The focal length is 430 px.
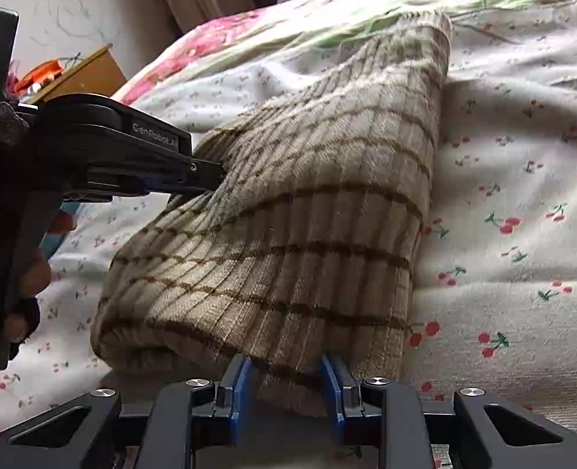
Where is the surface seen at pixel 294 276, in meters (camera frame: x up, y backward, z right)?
(-0.017, -0.173, 0.002)

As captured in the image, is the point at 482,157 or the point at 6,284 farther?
the point at 482,157

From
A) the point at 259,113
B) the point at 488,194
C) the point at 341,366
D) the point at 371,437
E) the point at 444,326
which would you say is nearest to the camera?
the point at 371,437

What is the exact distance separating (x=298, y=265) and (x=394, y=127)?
3.43 inches

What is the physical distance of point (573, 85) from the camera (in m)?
0.248

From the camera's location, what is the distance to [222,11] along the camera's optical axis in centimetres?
209.6

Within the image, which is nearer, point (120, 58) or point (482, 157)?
point (482, 157)

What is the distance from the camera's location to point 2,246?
162 mm

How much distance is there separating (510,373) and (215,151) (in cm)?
23.8

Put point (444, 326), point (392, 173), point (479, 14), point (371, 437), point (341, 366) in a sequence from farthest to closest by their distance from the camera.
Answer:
point (479, 14) → point (392, 173) → point (444, 326) → point (341, 366) → point (371, 437)

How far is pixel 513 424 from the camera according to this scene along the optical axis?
0.072 metres

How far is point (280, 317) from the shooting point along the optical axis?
163 millimetres

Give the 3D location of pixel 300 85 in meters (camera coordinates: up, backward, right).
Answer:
(0.158, -0.440, 0.013)

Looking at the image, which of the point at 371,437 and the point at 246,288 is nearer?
the point at 371,437

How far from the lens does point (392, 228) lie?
0.175 m

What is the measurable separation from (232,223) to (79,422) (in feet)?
0.486

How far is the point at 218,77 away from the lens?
0.573 meters

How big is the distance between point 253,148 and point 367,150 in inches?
3.49

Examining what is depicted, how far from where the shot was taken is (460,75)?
30.2cm

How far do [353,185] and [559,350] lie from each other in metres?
0.109

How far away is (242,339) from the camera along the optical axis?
0.521 feet

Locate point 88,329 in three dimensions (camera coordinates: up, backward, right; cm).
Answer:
(-6.7, -28.4, -14.4)
